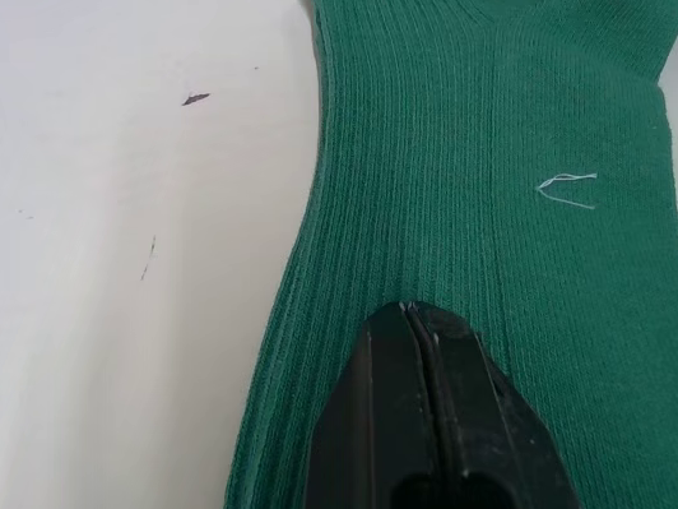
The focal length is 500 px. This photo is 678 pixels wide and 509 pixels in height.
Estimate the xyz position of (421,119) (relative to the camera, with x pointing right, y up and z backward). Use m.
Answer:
(0.020, 0.032, -0.121)

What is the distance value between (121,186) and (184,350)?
0.051 metres

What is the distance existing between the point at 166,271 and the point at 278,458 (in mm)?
59

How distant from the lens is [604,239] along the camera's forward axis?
0.343 feet

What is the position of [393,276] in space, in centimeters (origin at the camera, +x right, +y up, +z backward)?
(1.1, -0.4, -9.9)

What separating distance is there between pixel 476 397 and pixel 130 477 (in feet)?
0.242

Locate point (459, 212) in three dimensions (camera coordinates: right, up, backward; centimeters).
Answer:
(2.6, 0.9, -10.7)

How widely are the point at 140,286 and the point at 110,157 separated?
4.3cm

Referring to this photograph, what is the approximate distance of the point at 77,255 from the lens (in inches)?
4.98

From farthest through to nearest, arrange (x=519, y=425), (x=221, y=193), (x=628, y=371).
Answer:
(x=221, y=193), (x=628, y=371), (x=519, y=425)

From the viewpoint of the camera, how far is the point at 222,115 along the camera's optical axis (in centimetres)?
14.5

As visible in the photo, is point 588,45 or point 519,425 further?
point 588,45

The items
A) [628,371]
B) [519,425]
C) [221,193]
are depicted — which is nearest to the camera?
[519,425]

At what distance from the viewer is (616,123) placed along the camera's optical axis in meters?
0.120

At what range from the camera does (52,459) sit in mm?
103

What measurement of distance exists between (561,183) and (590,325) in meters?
0.035

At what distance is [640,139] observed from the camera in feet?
0.385

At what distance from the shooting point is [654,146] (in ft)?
0.384

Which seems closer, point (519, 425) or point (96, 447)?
point (519, 425)

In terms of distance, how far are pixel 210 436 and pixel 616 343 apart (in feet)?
0.265

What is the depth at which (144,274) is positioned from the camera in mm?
122

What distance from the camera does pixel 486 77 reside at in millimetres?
128
